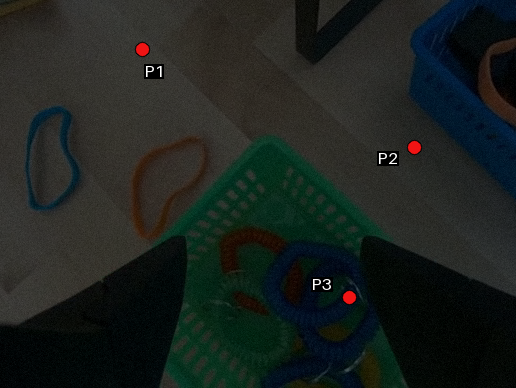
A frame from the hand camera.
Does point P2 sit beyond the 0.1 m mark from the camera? yes
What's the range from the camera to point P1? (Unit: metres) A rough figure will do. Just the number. 0.24
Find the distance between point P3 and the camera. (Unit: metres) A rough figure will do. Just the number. 0.18
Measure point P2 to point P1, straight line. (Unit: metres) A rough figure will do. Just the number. 0.19
